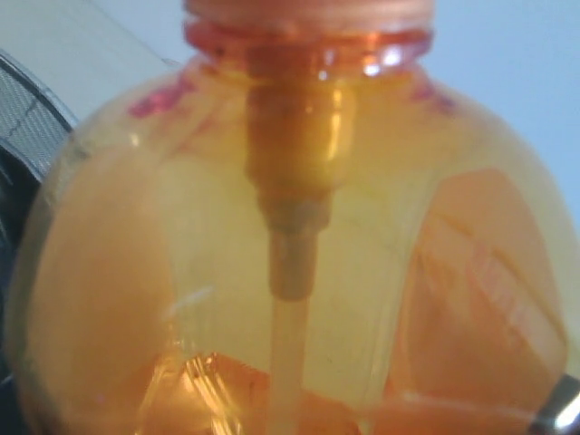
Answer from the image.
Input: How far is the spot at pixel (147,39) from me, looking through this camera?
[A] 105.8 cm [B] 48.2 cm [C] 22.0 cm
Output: B
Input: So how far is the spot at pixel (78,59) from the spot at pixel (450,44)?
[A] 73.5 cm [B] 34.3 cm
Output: B
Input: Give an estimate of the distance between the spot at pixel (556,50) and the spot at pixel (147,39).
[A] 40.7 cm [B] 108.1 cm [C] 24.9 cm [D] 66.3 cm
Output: A
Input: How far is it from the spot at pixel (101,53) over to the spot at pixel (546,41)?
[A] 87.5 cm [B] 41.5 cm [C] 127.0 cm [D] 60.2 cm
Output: B
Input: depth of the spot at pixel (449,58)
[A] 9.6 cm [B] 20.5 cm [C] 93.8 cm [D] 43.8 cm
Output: D
